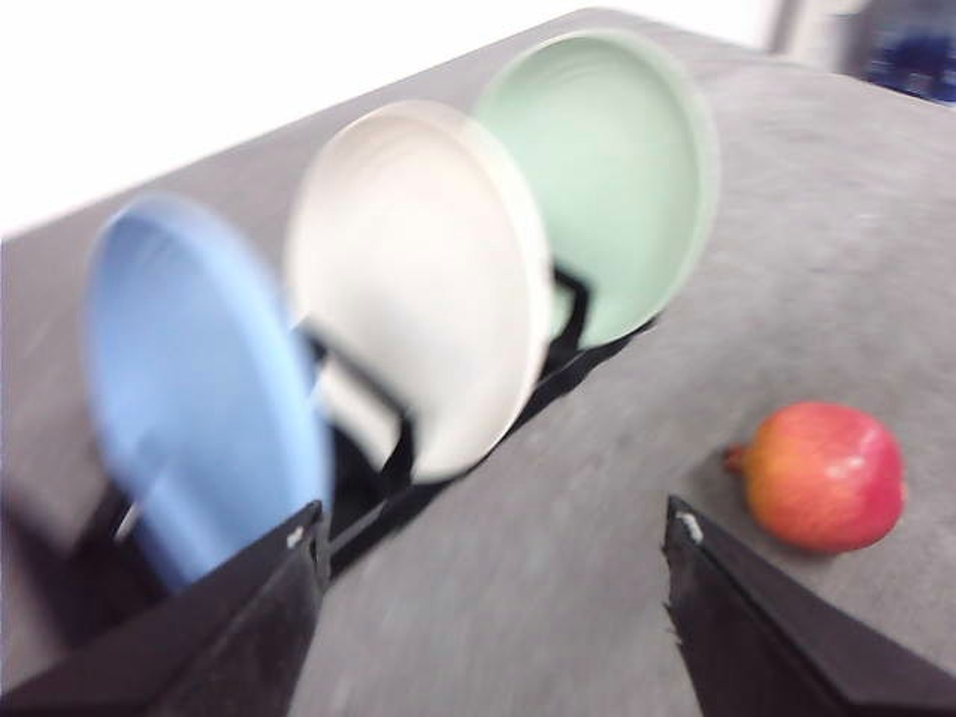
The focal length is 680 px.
### In the image, should the green plate at [602, 123] move up or down to reach the pomegranate?
Down

### Which way along the image's horizontal axis does the pomegranate need to go to meet the blue plate at [214, 439]? Reply with left or right.
Left

### What should the robot do to move the blue plate at [214, 439] to where the green plate at [602, 123] is? Give the distances along the camera's left/right, up/down and forward/back. No need to be exact.
Right 22 cm, up 20 cm and forward 10 cm

### Is the pomegranate narrow enough to fit between the fingers when they open to 4.1 cm?
Nope

